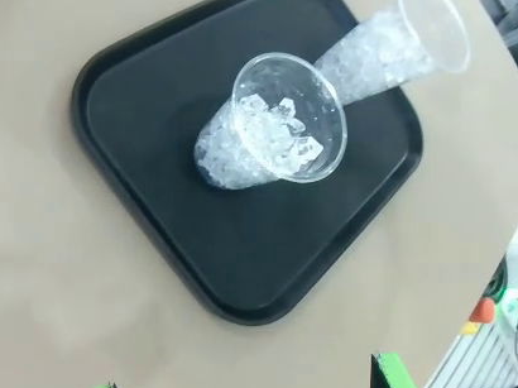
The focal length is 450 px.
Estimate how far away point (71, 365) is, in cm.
32.1
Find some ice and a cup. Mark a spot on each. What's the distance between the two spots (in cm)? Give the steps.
Ice: at (279, 152), depth ≈ 31.7 cm
Cup: at (279, 127), depth ≈ 31.9 cm
Difference in the image plane ≈ 1.9 cm
Depth difference = 31.9 - 31.7 = 0.2 cm
Distance = √(difference in the image plane² + depth difference²) = √(1.9² + 0.2²) = 1.9 cm
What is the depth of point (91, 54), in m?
0.34
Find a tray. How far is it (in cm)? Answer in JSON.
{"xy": [252, 248], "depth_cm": 39.8}
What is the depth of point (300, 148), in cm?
32.4
